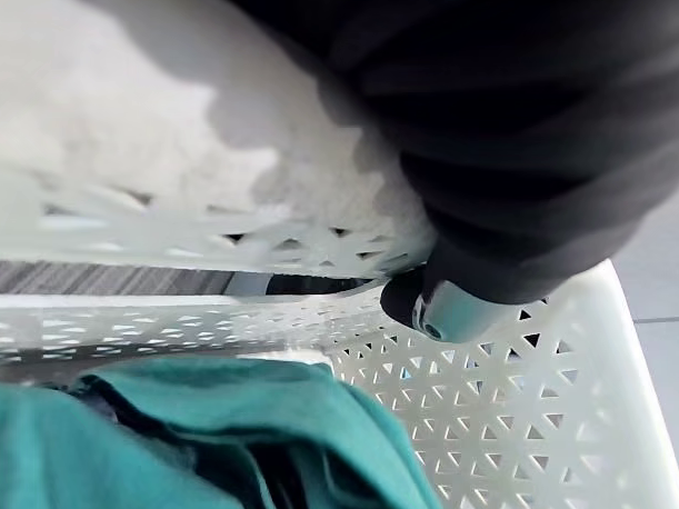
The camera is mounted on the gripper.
distance to pixel [108, 463] minus distance to pixel [53, 235]: 36 mm
pixel [97, 401] distance to camera: 123 mm
pixel [558, 296] observed depth: 138 mm
estimated 3D distance, pixel [52, 347] to pixel [558, 296]: 212 mm
pixel [380, 240] camera depth: 93 mm
pixel [609, 286] range from camera: 126 mm
